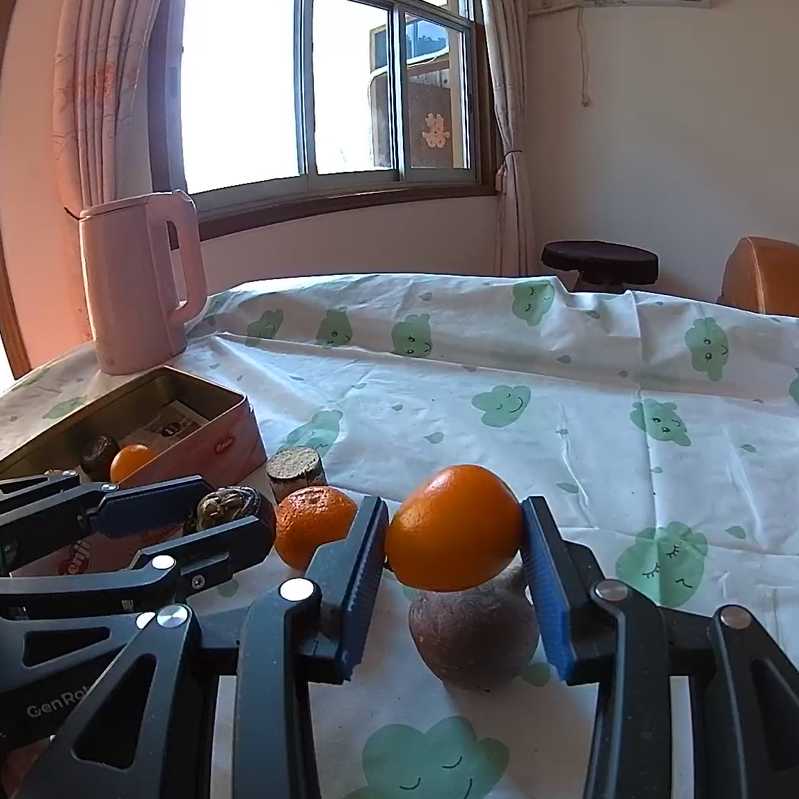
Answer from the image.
* **width across the tangerine near (454, 532):** 3.8 cm.
* **measured depth of the dark wrinkled fruit near (477, 635):** 12.2 cm.
* **est. distance the tangerine near (454, 532) to the dark wrinkled fruit near (477, 635):** 4.8 cm.
